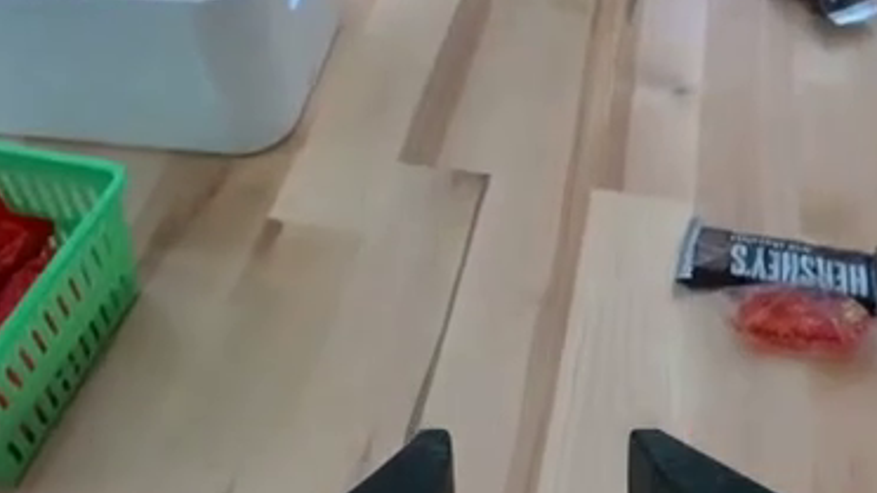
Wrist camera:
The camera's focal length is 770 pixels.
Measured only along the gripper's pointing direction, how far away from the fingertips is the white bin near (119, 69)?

8.8 in ahead.

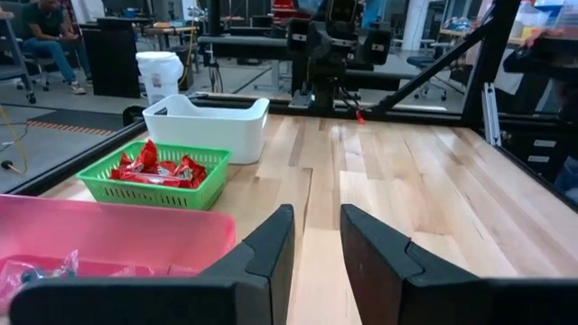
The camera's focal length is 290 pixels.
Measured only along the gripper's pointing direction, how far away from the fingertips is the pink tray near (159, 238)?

5.1 in ahead.

